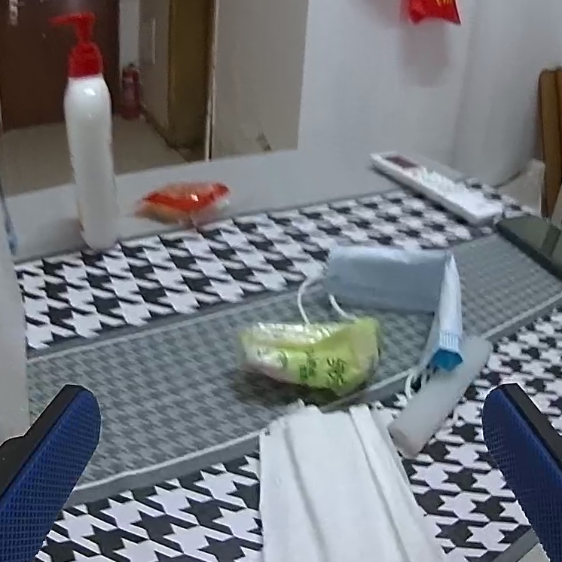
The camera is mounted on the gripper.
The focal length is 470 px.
- After a vertical flip (top swapped with bottom), which half of the image would the rolled blue mask at x=384, y=277 be in, right or left?
- right
- Is the rolled blue mask at x=384, y=277 neither left of the centre nor in the exact middle of the photo?
- yes
